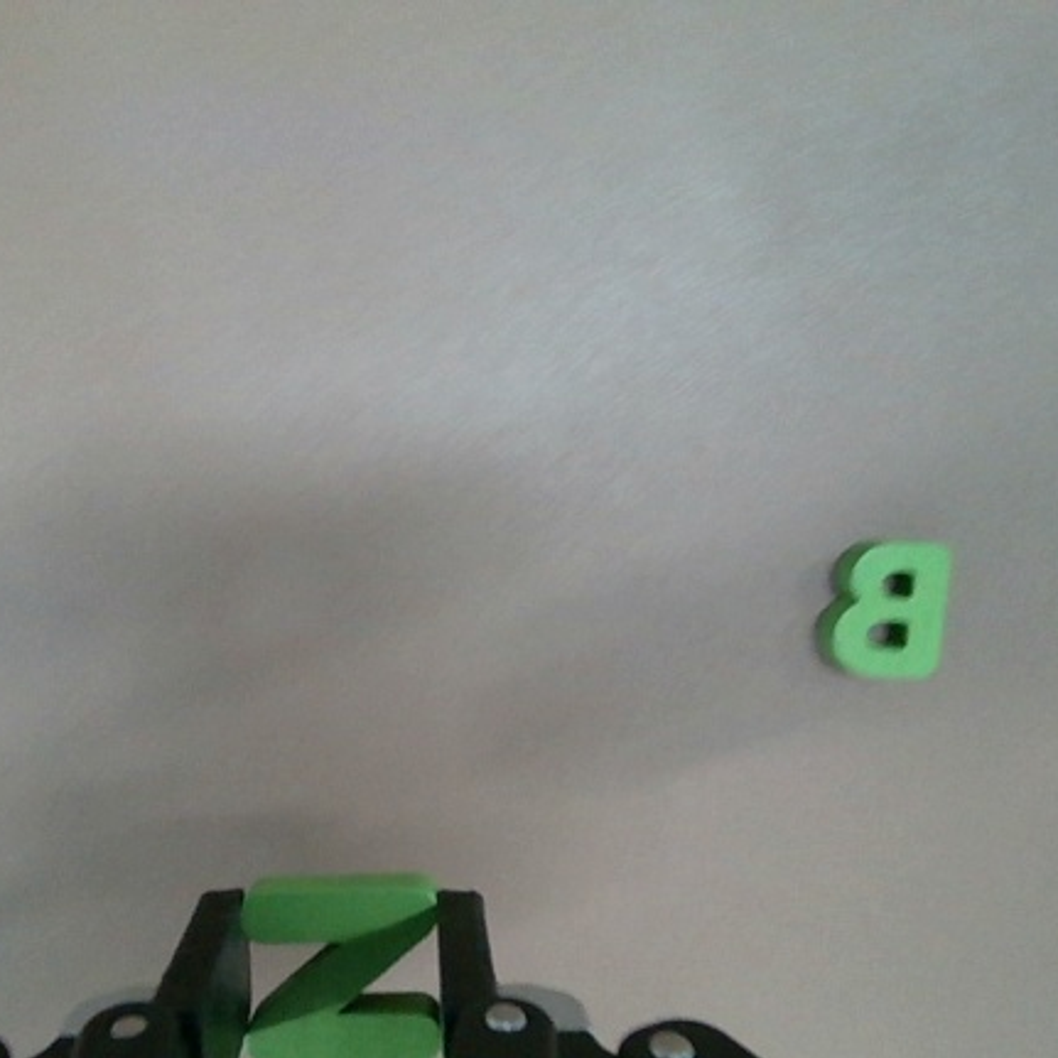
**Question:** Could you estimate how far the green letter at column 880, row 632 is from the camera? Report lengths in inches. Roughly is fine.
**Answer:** 9in or so.

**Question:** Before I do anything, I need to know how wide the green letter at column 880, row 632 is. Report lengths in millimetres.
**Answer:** Probably around 25mm.

